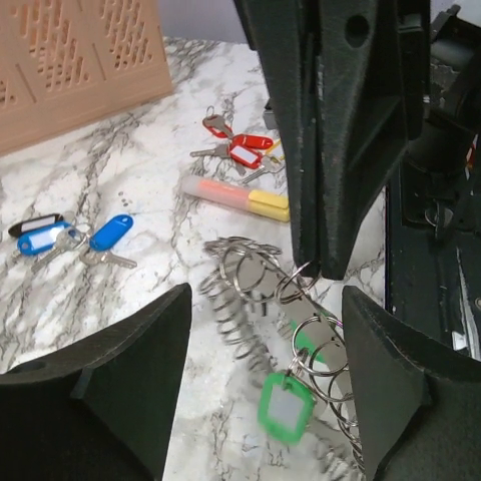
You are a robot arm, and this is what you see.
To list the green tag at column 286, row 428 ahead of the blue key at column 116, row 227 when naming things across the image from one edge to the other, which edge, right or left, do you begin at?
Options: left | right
right
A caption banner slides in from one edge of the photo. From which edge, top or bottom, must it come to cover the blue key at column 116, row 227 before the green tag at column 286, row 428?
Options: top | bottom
top
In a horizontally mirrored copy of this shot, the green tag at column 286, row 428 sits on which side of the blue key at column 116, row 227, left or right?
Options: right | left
left
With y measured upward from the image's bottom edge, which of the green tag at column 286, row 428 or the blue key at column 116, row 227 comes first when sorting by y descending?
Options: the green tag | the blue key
the blue key
